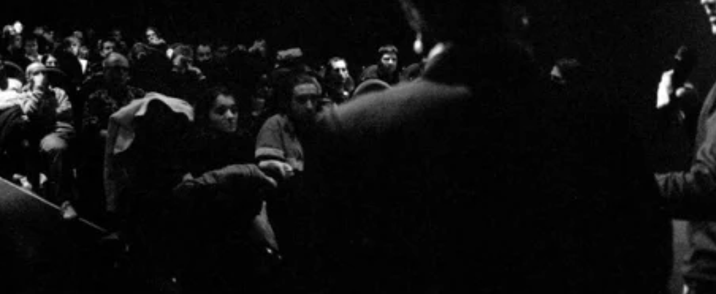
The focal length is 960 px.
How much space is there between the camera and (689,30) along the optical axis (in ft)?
23.8

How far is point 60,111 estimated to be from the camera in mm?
7803

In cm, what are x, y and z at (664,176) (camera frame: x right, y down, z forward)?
(59, 6, 194)

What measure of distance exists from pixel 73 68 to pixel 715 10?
28.3 ft

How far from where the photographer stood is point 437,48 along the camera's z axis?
108 centimetres

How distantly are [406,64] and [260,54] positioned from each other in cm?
191

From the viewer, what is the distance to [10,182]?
9.79m

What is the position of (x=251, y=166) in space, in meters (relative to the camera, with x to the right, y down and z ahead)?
(-0.48, 0.09, 4.21)

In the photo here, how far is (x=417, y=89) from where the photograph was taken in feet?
3.47

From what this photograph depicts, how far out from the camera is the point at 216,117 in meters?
4.82

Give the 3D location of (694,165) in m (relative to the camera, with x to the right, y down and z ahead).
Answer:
(0.65, 0.03, 1.94)

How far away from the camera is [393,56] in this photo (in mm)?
7739

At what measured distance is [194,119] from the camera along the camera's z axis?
4386 mm

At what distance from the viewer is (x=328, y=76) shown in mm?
7876
